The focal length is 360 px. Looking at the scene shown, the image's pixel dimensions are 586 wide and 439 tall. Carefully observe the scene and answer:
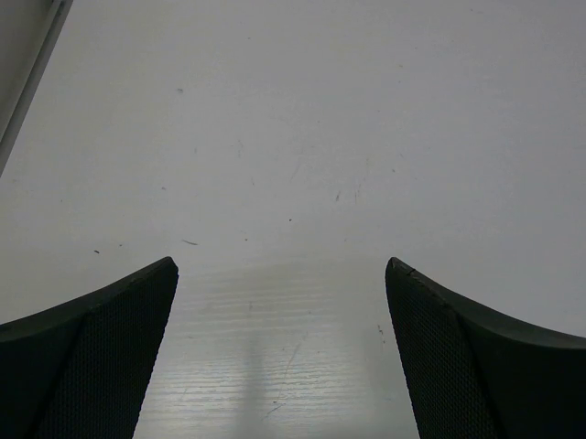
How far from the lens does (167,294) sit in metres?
0.14

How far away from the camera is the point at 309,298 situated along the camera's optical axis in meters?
0.23

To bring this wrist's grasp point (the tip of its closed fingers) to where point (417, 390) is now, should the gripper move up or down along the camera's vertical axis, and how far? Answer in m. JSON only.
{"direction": "down", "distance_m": 0.034}

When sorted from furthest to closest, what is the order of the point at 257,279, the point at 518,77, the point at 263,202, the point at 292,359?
the point at 518,77, the point at 263,202, the point at 257,279, the point at 292,359

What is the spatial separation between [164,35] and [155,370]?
1.146 feet

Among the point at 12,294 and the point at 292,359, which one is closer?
the point at 292,359

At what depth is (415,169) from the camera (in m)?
0.28

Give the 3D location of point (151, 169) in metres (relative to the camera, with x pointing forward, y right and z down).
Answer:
(0.299, -0.118, -0.045)

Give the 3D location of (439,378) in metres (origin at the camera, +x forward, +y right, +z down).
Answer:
(0.092, 0.038, 0.040)

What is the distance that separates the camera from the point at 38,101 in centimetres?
35.5

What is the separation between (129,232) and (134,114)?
128mm

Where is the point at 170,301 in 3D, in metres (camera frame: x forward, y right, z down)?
(0.141, -0.048, 0.031)

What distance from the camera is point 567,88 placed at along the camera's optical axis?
1.005ft

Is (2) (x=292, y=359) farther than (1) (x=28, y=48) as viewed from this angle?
No

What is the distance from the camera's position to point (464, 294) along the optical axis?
228mm

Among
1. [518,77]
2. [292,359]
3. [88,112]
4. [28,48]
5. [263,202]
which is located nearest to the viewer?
[292,359]

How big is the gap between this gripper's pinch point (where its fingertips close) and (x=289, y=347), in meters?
0.09

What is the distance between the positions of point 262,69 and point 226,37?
0.07 m

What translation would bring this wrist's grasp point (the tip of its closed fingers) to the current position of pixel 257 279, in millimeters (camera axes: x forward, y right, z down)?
(95, -18, 22)

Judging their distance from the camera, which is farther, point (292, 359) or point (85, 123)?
point (85, 123)

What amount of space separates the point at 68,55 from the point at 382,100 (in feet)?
1.12

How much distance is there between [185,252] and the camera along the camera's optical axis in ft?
0.85

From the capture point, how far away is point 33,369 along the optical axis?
0.07 meters

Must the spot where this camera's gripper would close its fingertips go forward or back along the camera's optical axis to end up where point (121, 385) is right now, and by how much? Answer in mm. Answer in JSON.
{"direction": "back", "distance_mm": 48}

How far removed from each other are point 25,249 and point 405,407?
0.29 meters

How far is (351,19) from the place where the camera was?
0.38 meters

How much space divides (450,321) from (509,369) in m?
0.02
